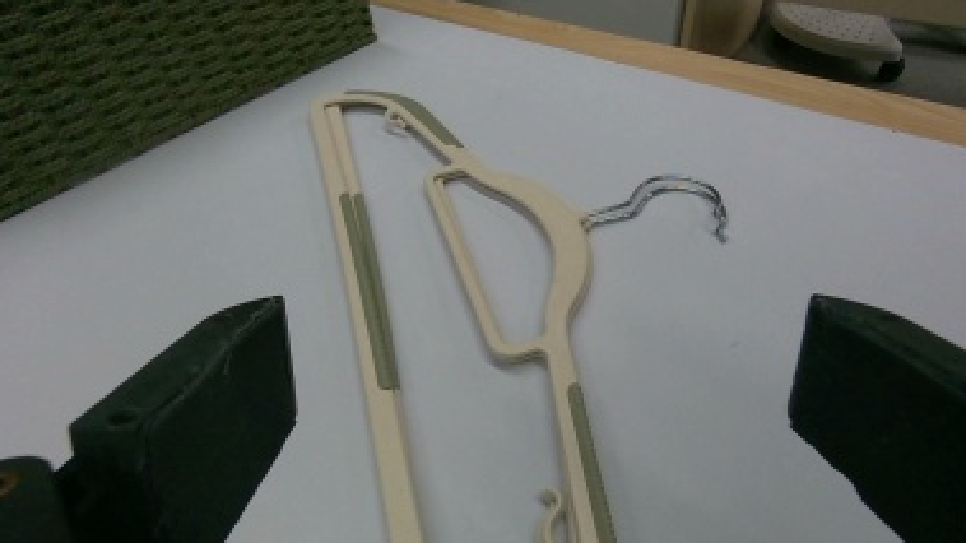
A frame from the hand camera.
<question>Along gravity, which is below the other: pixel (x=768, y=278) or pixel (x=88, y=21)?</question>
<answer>pixel (x=768, y=278)</answer>
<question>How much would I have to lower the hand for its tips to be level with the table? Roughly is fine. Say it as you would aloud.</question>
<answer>one hundred fifteen millimetres</answer>
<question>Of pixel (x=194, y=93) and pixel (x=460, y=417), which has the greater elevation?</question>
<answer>pixel (x=194, y=93)</answer>
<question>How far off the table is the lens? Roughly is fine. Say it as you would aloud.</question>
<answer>two hundred millimetres</answer>
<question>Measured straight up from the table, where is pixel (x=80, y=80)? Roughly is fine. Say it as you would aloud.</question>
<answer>sixty-one millimetres</answer>
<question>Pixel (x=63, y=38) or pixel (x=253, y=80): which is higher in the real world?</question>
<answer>pixel (x=63, y=38)</answer>
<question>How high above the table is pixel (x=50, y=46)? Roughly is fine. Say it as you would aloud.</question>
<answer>eighty-four millimetres</answer>
